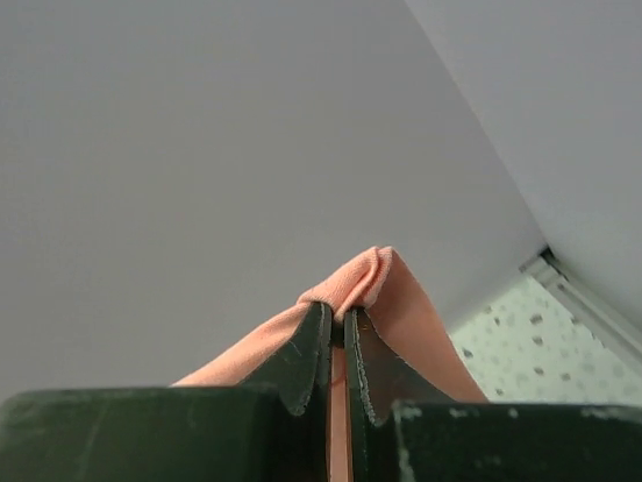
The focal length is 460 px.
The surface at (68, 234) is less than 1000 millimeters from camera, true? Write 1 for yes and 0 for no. 1
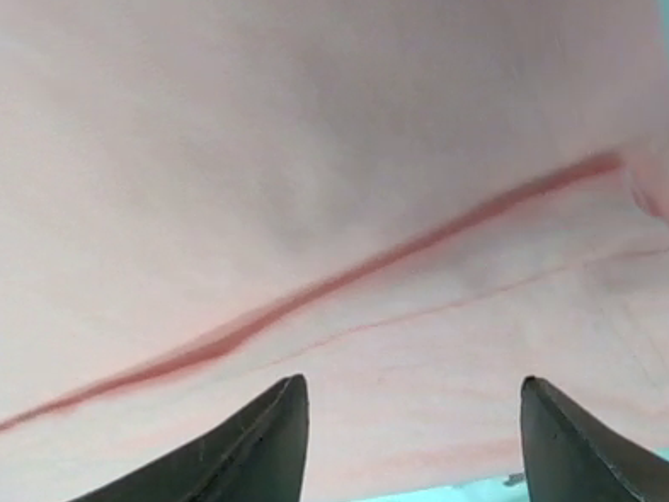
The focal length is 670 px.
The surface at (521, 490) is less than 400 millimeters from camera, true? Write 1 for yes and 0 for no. 1
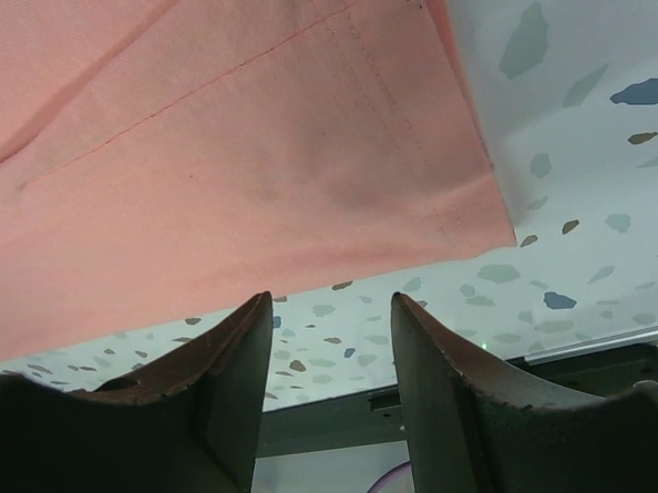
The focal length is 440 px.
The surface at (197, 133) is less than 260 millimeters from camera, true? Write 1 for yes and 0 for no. 1
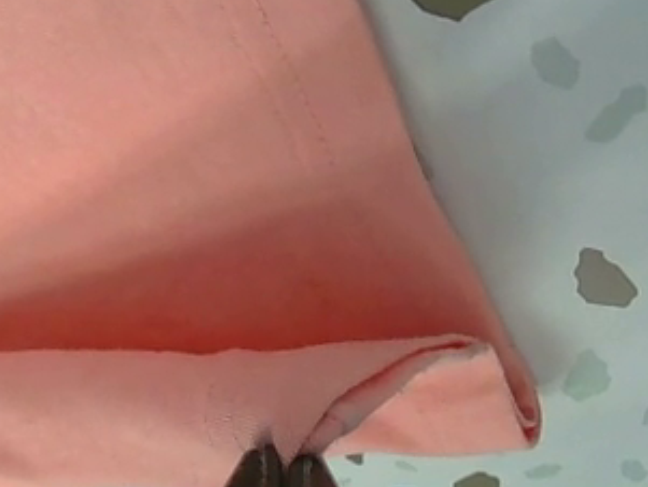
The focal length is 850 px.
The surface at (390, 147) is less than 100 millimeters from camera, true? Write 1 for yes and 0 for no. 0
